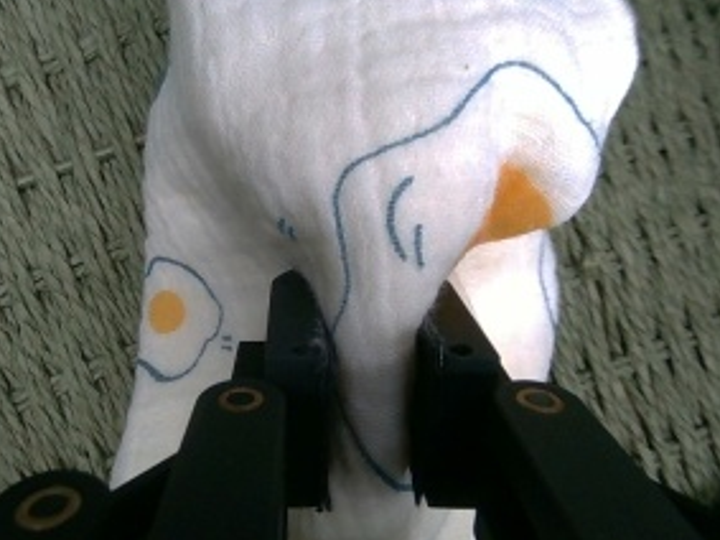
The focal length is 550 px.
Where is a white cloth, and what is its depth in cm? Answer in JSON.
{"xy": [387, 103], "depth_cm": 8.3}
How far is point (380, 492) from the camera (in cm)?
9.3
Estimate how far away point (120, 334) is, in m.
0.143
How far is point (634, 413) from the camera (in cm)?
15.4
